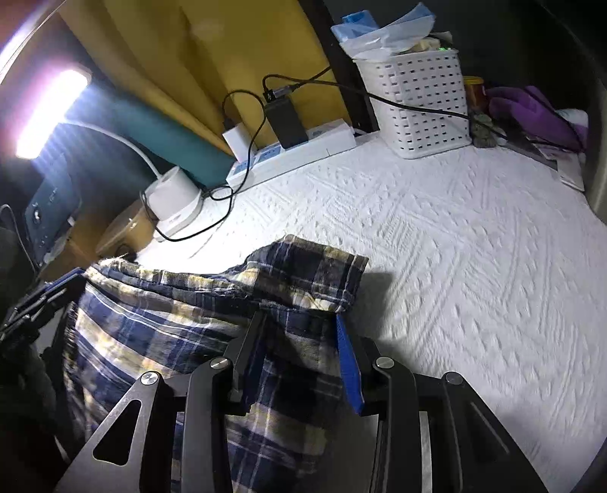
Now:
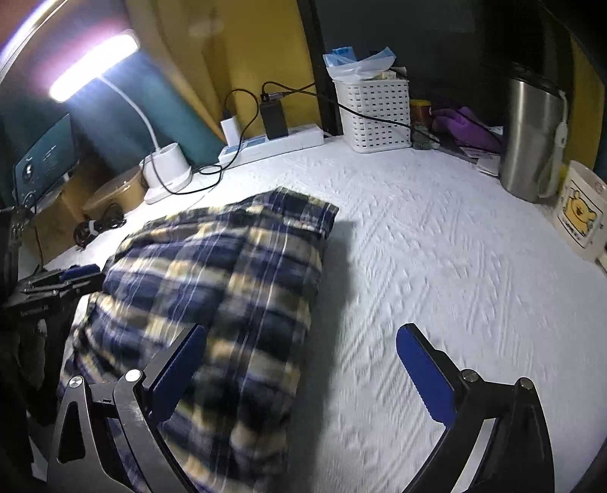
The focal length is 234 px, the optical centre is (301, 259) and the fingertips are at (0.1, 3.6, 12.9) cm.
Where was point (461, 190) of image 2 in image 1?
[549, 222]
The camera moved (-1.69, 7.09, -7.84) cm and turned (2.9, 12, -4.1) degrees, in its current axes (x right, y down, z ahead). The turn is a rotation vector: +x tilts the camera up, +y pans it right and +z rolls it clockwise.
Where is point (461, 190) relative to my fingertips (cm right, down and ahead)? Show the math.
Match in image 1: (549, 222)
Lens distortion: too large to triangulate
Estimated depth ≈ 21.9 cm
Right of the camera ≈ 18.8 cm
Down from the camera ≈ -8.0 cm
Offset = (right, down, depth) − fingertips = (18.8, -8.0, 21.9) − (0.1, 3.6, 12.9) = (18.7, -11.6, 9.0) cm
Is that point where the fingertips would close? no
